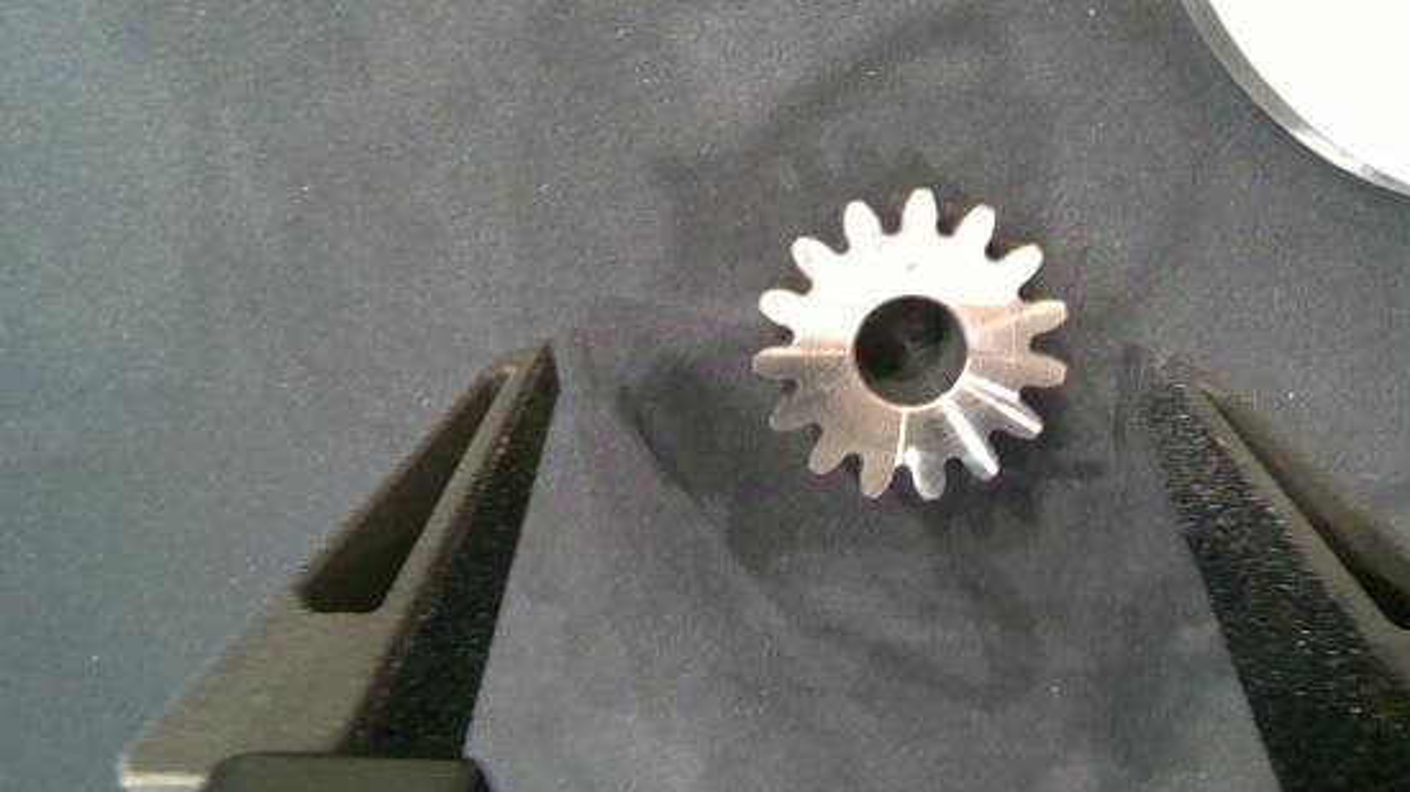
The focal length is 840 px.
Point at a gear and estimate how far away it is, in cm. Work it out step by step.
Location: (908, 360)
Opposite edges: (910, 198), (910, 470)
Span in the image = 470 - 198 = 272 px
True span ≈ 3.6 cm
Depth = focal length · true span / span in the image = 840 · 3.6 / 272 = 11.1 cm
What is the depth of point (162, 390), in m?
0.14
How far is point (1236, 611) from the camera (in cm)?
9.8
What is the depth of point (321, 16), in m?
0.12
